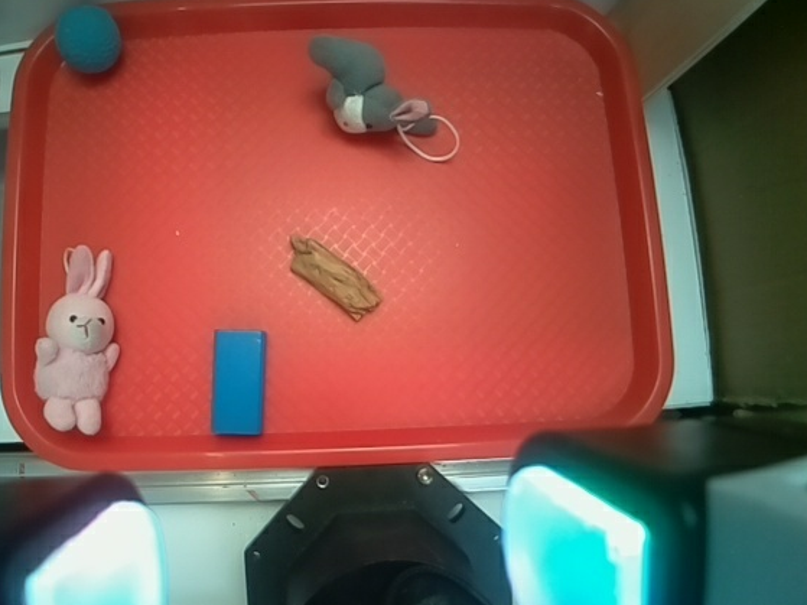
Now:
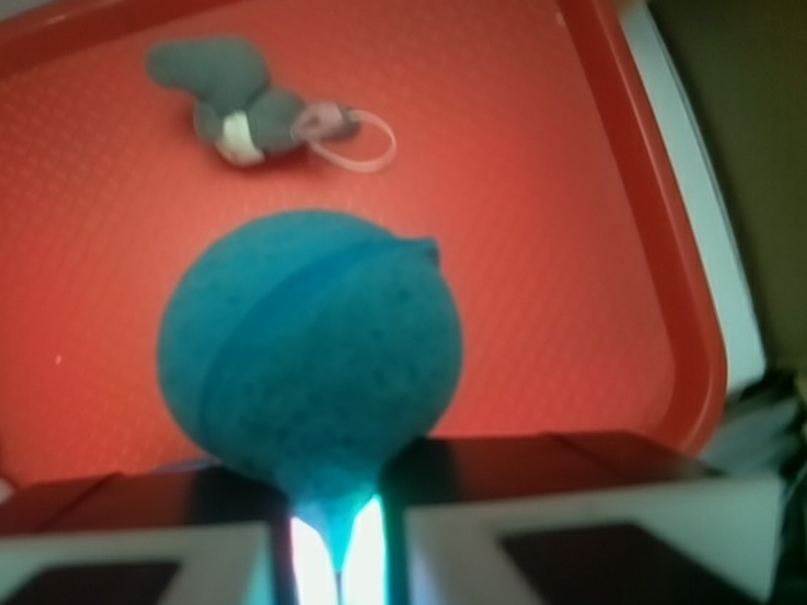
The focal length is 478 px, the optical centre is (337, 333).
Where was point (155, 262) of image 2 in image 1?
[266, 184]
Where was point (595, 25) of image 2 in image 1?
[624, 102]
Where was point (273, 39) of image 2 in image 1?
[391, 58]
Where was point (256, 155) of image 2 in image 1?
[361, 126]
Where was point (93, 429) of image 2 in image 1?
[185, 289]
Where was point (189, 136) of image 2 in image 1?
[316, 106]
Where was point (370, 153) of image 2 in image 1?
[438, 150]
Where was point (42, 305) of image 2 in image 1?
[177, 192]
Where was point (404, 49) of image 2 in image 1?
[481, 88]
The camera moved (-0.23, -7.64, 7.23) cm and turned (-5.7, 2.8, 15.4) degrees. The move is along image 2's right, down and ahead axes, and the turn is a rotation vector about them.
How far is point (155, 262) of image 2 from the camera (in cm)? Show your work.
Match in image 1: (266, 184)
Lens distortion: small
With the camera's turn undone = (266, 184) rotated by (5.7, -2.8, -15.4) degrees = (194, 158)
Shift in y = 158 − 262 = -104 px
Pixels from centre = 158 − 333 = -175 px
Depth = (focal length × move down − pixels from centre × move ahead) / shift = (478 × (-7.64) − (-175) × 7.23) / (-104) = (-3651.92 − (-1265.25)) / (-104) = -2386.67 / (-104) = 22.9 cm
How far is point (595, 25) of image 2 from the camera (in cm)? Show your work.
Match in image 1: (624, 102)
Lens distortion: too large to triangulate
Estimated depth ≈ 22.7 cm
